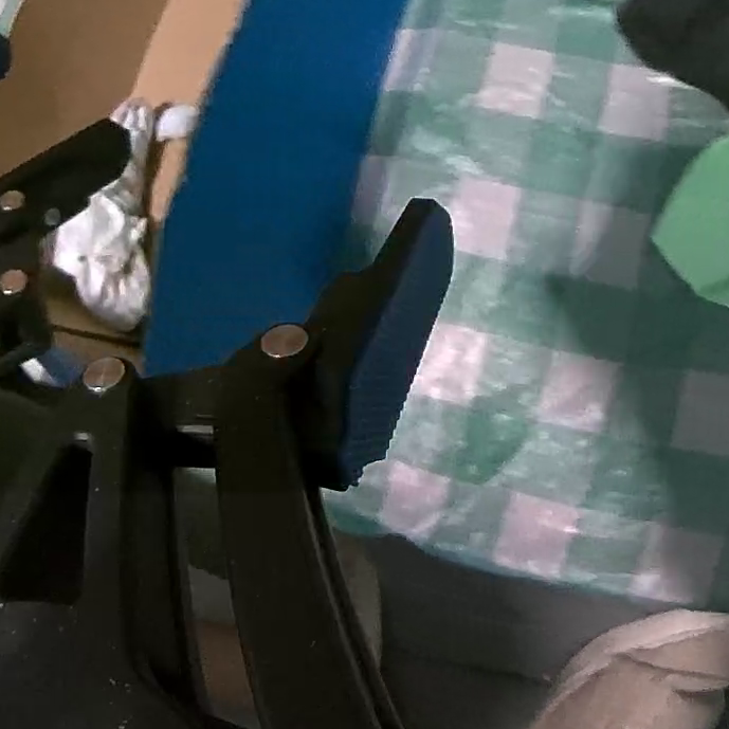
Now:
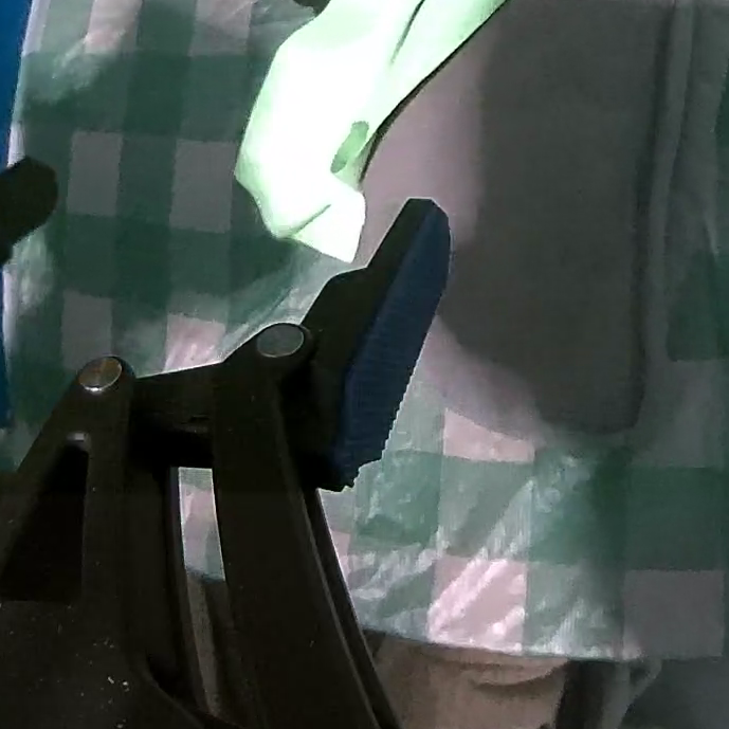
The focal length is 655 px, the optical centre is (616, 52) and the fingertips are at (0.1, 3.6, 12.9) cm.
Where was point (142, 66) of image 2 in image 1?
[546, 131]
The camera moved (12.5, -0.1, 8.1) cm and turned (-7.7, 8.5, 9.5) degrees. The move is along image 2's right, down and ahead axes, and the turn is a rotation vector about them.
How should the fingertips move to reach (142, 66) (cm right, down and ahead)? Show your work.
Same point in image 1: (546, 131)
Lens distortion: too large to triangulate
Estimated depth ≈ 22.2 cm
Right of the camera ≈ -19.9 cm
Down from the camera ≈ 0.6 cm
Offset = (right, down, depth) - fingertips = (-19.9, 0.6, 22.2) - (0.1, 3.6, 12.9) = (-20.0, -3.0, 9.3) cm
If I closed now, would that point be between the fingertips? no
